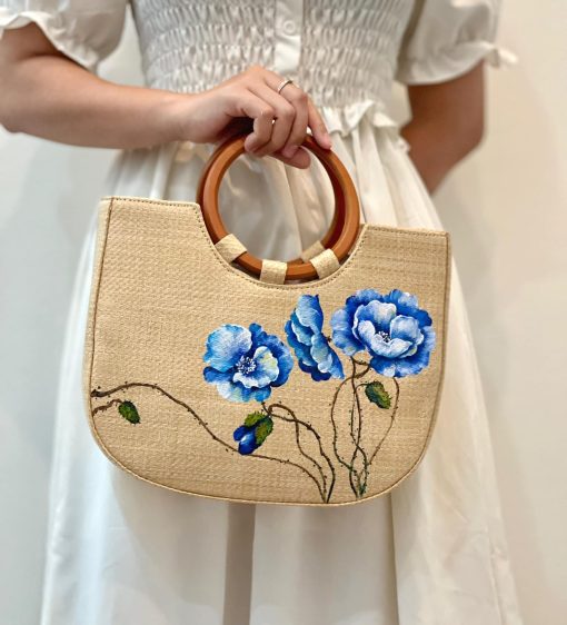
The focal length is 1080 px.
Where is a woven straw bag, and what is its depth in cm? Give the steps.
Location: (264, 348)
Endpoints: (87, 328), (440, 371)
Apparent span = √((440 − 87)² + (371 − 328)²) = 356 px
Actual span ≈ 28.9 cm
Distance from the camera = focal length × actual span ÷ apparent span = 1080 × 28.9 ÷ 356 = 87.7 cm
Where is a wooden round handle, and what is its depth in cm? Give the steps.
Location: (339, 220)
Endpoints: (199, 185), (359, 222)
Apparent span = √((359 − 199)² + (222 − 185)²) = 164 px
Actual span ≈ 13.8 cm
Distance from the camera = focal length × actual span ÷ apparent span = 1080 × 13.8 ÷ 164 = 90.9 cm
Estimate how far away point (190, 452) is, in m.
0.868
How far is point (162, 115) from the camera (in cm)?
94.6
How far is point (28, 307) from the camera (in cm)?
124.3
